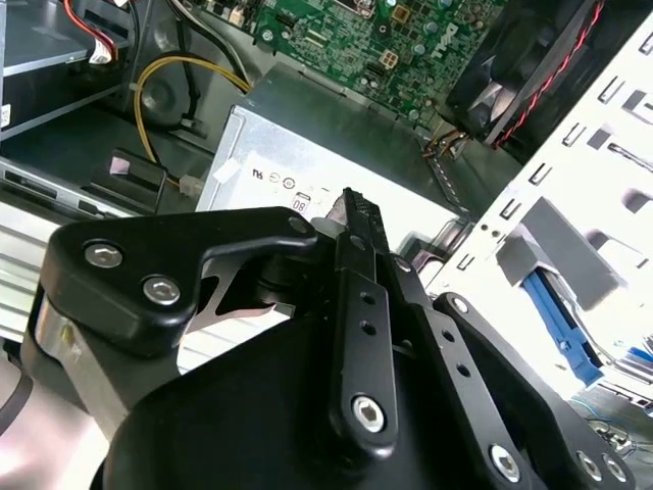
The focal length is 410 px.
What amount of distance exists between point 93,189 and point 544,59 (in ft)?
0.772

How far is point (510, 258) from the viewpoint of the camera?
1.326 ft

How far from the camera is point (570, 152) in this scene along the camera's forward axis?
0.611ft

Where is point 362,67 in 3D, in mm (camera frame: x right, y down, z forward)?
(29, -137, 315)

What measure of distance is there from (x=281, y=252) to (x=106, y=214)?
0.160m

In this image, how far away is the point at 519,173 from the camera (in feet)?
0.639

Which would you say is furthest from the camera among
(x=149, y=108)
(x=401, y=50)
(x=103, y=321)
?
(x=149, y=108)

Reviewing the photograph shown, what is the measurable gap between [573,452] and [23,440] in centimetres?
47.5

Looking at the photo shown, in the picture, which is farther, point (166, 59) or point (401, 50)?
point (401, 50)

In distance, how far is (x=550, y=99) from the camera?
18.6 cm

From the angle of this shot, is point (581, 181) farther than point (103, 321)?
Yes

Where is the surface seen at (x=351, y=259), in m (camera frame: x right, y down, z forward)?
(0.007, 0.005, 0.109)

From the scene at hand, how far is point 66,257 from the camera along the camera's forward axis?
0.070 meters

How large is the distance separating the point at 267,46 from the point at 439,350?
0.302 metres

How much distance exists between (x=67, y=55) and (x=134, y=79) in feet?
0.271

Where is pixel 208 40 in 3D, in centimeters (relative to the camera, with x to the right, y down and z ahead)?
(-9.1, -15.8, 31.4)

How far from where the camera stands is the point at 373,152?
0.243m

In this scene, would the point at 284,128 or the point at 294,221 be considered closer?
the point at 294,221

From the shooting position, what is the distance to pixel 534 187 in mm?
197

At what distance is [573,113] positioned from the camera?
177 millimetres

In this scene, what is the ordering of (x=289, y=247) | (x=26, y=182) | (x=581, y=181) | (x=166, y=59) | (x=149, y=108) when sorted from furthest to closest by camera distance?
(x=581, y=181) → (x=149, y=108) → (x=166, y=59) → (x=26, y=182) → (x=289, y=247)

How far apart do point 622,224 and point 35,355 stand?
0.464m

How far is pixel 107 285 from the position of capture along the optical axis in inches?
2.70
